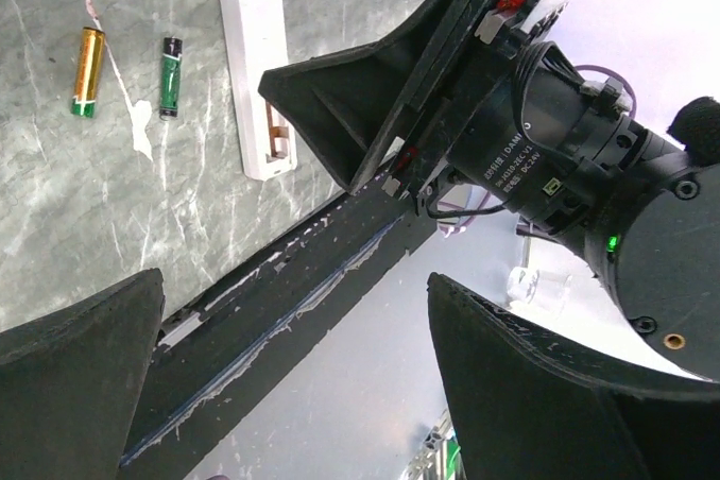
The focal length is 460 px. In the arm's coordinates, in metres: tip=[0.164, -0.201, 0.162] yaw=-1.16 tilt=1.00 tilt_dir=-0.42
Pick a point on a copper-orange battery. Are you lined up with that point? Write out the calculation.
Copper-orange battery: pixel (92, 36)
Going straight down, the gripper lands at: (88, 205)
Offset right in the image ~ 0.008 m
Offset up in the image ~ 0.085 m
Image right, in the arm's axes = (cos(yaw), sin(yaw)) = (cos(-1.16), sin(-1.16)) = (0.399, -0.917)
Image up, in the arm's axes = (-sin(yaw), cos(yaw)) = (0.917, 0.399)
Move = offset right * image right + offset up * image up = 0.008 * (0.399, -0.917) + 0.085 * (0.917, 0.399) = (0.081, 0.027) m
Target = tip + move = (0.164, -0.201) + (0.081, 0.027) = (0.245, -0.174) m
Distance to move = sqrt(0.081**2 + 0.027**2) = 0.085 m
Lined up (within 0.02 m)? 0.085 >= 0.02, so no
